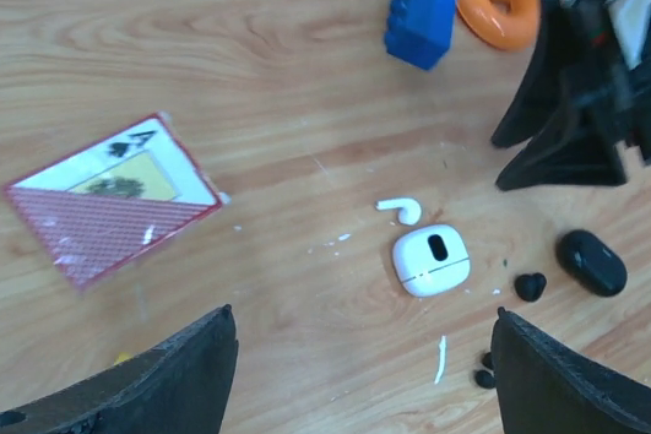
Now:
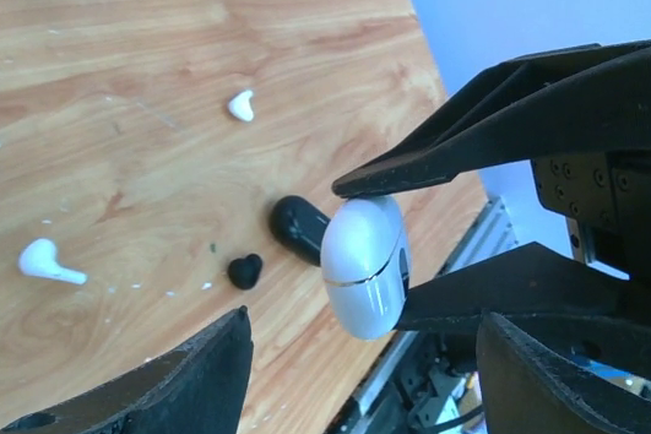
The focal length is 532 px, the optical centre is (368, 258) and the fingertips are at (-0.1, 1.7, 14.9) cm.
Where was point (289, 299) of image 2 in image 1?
[567, 321]
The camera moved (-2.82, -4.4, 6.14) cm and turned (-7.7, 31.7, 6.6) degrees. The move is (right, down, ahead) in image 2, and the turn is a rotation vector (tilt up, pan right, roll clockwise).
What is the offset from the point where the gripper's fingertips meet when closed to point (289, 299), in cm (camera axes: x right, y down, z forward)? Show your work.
Match in image 1: (567, 321)
Lens distortion: small
With the camera's turn undone = (567, 321) rotated by (7.7, -31.7, -6.6) degrees = (264, 241)
Shift in y = 241 - 299 = -58 px
Pixels from centre = 241 - 258 = -17 px
Depth = (focal length * move down - pixels from centre * move ahead) / shift = (532 * (-4.4) - (-17) * 6.14) / (-58) = (-2340.8 - (-104.38)) / (-58) = -2236.42 / (-58) = 38.6 cm
Right of the camera = (x - centre x) * depth / focal length = (289 - 368) * 38.6 / 532 = -5.7 cm
Down from the camera = (y - centre y) * depth / focal length = (299 - 258) * 38.6 / 532 = 3.0 cm
From the fingertips = (right, down, depth) - fingertips = (-5.7, 3.0, 38.6) - (-0.1, 1.7, 14.9) = (-5.6, 1.3, 23.7) cm
Is that point where the fingertips would close? no
